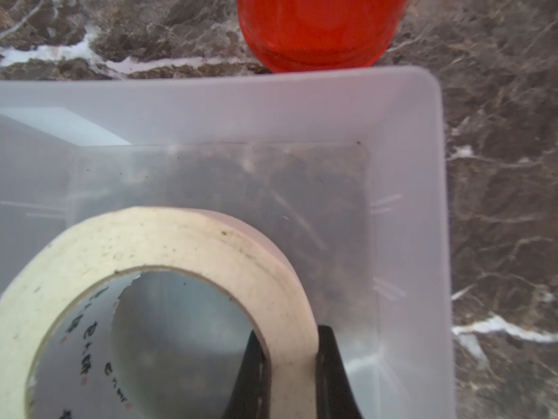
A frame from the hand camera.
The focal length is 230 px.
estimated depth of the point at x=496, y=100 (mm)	129
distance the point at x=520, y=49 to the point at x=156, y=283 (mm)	235
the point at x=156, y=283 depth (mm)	126
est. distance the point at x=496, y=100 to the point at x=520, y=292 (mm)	97
